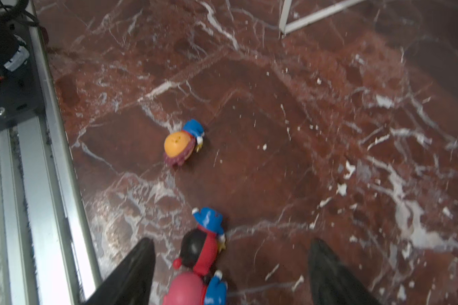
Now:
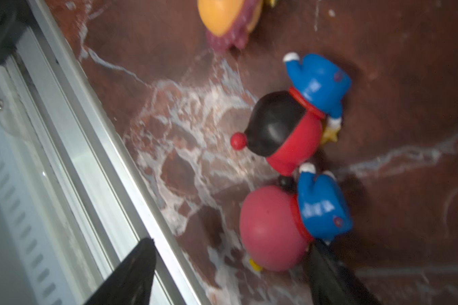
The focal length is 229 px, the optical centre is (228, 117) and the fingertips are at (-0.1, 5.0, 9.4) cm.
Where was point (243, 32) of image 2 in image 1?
[182, 159]
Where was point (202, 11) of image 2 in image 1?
[166, 145]
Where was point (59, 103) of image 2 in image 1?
[38, 171]
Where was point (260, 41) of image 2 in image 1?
[189, 164]
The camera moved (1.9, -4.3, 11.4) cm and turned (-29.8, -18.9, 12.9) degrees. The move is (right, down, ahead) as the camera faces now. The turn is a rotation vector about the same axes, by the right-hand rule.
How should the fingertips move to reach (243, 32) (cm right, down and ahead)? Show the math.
Match in image 1: (182, 159)
Lens distortion: small
With the camera's turn undone = (182, 159) rotated by (29.8, 18.9, -12.9) degrees = (256, 37)
Shift in x = 256 − 243 = 13 px
Pixels from centre = 256 − 228 = 28 px
Depth = (focal length × move right − pixels from centre × move ahead) ÷ shift = (229 × 1.9 − 28 × 11.4) ÷ 13 = (435.1 − 319.2) ÷ 13 = 115.9 ÷ 13 = 8.9 cm
Right of the camera ≈ 0.6 cm
Down from the camera ≈ -3.1 cm
From the fingertips = (right, down, depth) − fingertips = (0.6, -3.1, 8.9) − (-0.1, 5.0, 9.4) = (0.7, -8.1, -0.5) cm
Between the fingers? no
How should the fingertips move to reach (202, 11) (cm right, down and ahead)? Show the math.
Match in image 1: (166, 145)
Lens distortion: small
With the camera's turn undone = (166, 145) rotated by (29.8, 18.9, -12.9) degrees = (237, 27)
Shift in x = 237 − 202 = 35 px
Pixels from centre = 237 − 228 = 9 px
Depth = (focal length × move right − pixels from centre × move ahead) ÷ shift = (229 × 1.9 − 9 × 11.4) ÷ 35 = (435.1 − 102.6) ÷ 35 = 332.5 ÷ 35 = 9.5 cm
Right of the camera ≈ -1.1 cm
Down from the camera ≈ -4.2 cm
From the fingertips = (right, down, depth) − fingertips = (-1.1, -4.2, 9.5) − (-0.1, 5.0, 9.4) = (-1.0, -9.2, 0.1) cm
Between the fingers? no
